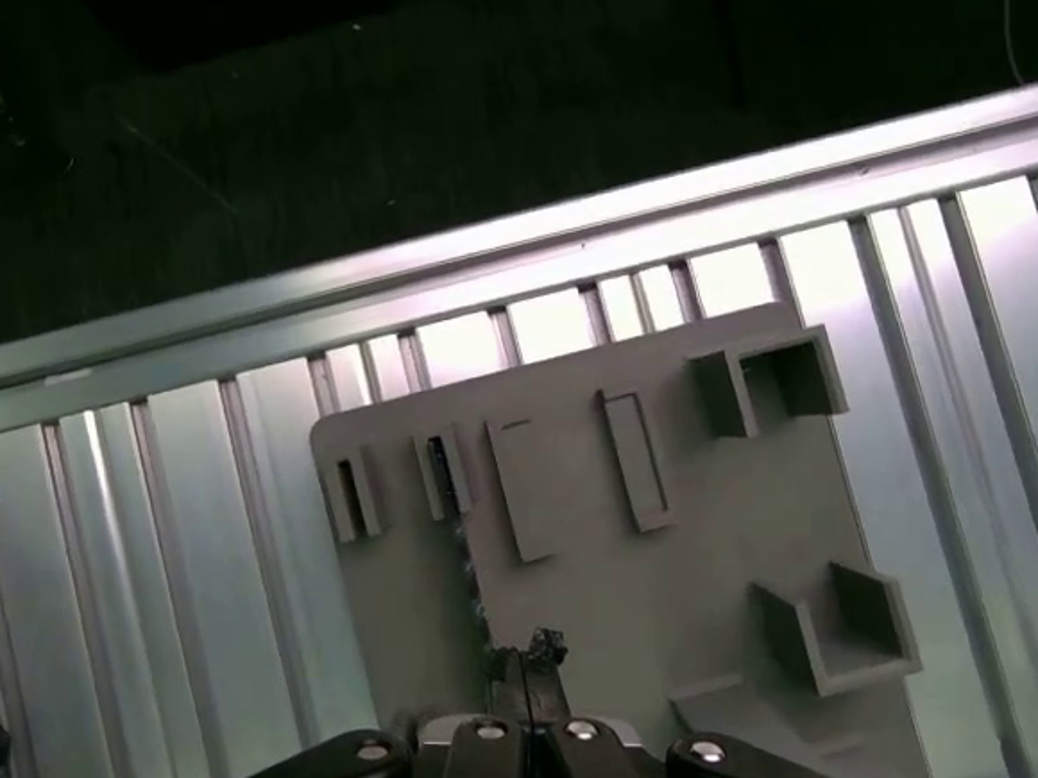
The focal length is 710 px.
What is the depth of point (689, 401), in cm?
29.0
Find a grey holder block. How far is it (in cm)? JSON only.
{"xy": [850, 648], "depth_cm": 26.2}
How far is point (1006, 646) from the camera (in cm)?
28.8
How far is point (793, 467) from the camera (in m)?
0.288
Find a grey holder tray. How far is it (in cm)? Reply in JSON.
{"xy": [643, 498], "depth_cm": 27.9}
